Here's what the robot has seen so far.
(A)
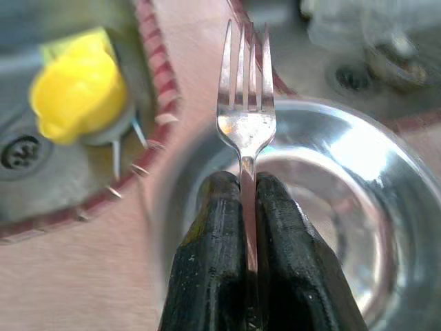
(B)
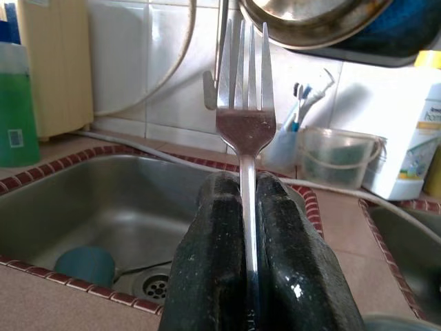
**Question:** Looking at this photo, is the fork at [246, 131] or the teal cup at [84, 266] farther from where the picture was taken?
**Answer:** the teal cup

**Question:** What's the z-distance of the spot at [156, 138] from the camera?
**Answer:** about 62.6 centimetres

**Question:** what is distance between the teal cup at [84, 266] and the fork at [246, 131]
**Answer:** about 35.1 centimetres

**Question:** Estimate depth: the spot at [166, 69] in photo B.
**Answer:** about 57.4 centimetres

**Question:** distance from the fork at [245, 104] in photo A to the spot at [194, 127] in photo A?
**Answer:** about 7.6 centimetres

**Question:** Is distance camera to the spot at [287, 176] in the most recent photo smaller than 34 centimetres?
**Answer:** no

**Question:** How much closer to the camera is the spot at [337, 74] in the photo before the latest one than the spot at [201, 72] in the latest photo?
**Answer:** 14.3 centimetres

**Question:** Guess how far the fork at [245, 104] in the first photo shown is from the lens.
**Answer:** about 11.8 centimetres

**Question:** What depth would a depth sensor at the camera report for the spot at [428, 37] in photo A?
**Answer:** about 40.6 centimetres

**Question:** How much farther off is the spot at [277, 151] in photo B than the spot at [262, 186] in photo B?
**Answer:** about 41.6 centimetres

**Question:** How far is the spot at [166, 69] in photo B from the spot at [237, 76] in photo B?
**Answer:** about 48.8 centimetres

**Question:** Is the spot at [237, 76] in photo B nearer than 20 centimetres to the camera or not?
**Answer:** yes

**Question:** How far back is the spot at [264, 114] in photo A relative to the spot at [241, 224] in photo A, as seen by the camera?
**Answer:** about 4.6 centimetres

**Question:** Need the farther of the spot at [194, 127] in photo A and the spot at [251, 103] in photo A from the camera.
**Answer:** the spot at [194, 127] in photo A

